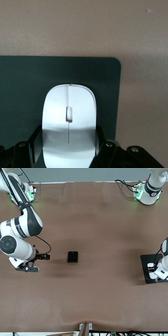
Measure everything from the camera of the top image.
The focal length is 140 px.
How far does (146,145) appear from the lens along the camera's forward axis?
17.5 cm

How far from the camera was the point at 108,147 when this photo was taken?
112 millimetres

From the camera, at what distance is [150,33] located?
0.151 metres

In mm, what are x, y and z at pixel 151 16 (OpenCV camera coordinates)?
(72, -72, 148)

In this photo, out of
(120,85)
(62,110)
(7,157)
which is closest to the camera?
(7,157)

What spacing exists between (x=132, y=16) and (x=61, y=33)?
0.077 metres

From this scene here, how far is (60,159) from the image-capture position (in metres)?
0.142

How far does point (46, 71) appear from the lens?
15.3cm

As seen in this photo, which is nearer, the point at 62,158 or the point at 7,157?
the point at 7,157

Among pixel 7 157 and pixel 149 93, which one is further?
pixel 149 93

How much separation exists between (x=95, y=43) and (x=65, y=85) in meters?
0.056

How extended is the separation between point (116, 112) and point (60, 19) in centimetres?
12.5

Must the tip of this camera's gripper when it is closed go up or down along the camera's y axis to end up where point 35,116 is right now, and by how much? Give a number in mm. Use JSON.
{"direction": "up", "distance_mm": 24}

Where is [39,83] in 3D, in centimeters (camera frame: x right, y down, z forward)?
(-5.2, 0.0, 15.5)

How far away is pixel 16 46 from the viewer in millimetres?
147

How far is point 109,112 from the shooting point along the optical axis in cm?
16.5

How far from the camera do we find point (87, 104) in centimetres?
13.8

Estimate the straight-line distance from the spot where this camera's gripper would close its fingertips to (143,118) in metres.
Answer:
0.094

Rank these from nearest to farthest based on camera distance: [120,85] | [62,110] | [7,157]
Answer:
[7,157], [62,110], [120,85]

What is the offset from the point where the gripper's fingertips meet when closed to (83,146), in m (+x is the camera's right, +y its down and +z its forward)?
(0.017, 0.001, -0.022)

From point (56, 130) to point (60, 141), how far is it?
0.012m

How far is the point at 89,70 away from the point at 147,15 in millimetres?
84

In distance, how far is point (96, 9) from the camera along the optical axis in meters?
0.144

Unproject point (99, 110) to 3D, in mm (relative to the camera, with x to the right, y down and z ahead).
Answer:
(18, 31, 163)

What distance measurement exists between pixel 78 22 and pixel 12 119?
139mm

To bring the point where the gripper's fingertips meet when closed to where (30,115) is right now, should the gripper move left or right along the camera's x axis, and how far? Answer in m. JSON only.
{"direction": "left", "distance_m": 0.047}
